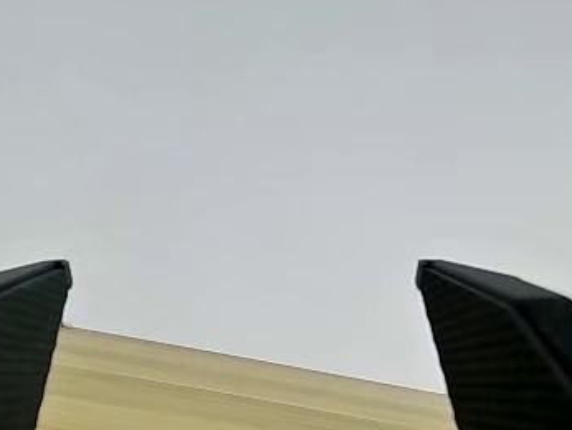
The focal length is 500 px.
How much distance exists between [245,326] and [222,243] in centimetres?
11.7

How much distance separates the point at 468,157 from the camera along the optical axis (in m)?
0.637

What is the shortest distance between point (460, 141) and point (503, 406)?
1.964 ft

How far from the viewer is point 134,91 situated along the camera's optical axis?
0.604 metres

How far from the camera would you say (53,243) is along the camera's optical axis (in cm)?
61.8

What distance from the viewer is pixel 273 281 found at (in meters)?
0.642

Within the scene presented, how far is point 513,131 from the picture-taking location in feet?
2.091

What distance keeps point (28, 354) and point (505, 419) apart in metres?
0.076

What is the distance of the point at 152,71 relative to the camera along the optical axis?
0.601 meters

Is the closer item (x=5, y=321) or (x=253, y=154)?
(x=5, y=321)

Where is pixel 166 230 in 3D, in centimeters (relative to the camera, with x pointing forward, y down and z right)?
(62.5, 2.0, -15.2)

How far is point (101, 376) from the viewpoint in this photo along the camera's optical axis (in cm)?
49.7

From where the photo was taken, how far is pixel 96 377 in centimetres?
49.0

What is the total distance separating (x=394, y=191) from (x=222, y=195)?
0.214m

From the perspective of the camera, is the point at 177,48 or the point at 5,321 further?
the point at 177,48

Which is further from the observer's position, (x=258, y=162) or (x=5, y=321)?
(x=258, y=162)

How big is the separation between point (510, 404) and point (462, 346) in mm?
14

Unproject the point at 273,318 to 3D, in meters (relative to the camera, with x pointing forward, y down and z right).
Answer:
(0.657, 0.136, -0.017)

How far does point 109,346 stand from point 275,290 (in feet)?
0.718

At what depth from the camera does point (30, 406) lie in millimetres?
85

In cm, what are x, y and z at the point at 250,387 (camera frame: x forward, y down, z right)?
(56.1, 19.6, -4.1)
